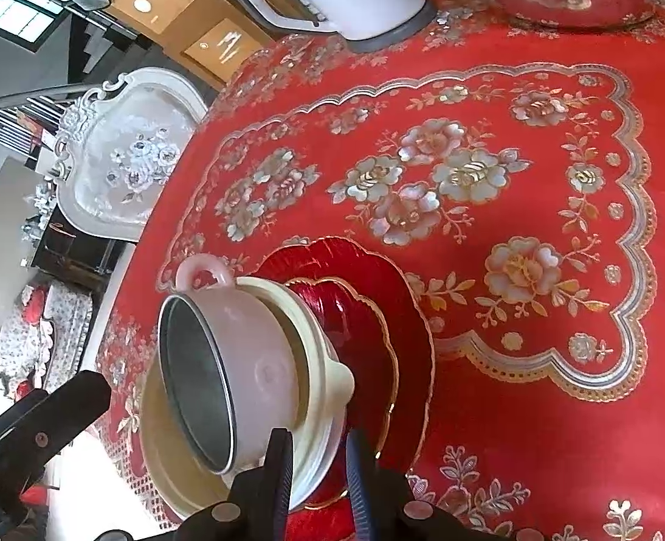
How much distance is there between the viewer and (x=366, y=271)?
22.7 centimetres

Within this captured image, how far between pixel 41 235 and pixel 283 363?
3724 millimetres

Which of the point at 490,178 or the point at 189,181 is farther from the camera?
the point at 189,181

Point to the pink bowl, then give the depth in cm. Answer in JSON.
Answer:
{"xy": [253, 362], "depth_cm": 15.8}

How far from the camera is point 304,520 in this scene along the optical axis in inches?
7.17

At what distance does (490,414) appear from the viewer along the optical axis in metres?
0.183

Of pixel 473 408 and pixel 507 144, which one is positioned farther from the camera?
pixel 507 144

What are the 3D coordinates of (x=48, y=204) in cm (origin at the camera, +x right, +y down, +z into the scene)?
(-269.7, -79.5, 284.3)

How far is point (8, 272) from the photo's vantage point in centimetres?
274.5

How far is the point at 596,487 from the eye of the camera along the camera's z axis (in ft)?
0.426

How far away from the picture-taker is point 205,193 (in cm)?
52.1

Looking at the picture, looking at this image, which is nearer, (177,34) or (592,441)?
(592,441)

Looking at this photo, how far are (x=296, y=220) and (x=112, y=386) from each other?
39.9cm

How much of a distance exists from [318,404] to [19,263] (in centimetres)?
414.2

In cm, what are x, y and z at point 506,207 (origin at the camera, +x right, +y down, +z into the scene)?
(11.6, -4.6, 23.1)

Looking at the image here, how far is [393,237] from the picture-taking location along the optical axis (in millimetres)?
279

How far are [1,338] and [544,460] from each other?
4284mm

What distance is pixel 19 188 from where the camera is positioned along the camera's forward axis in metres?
2.841
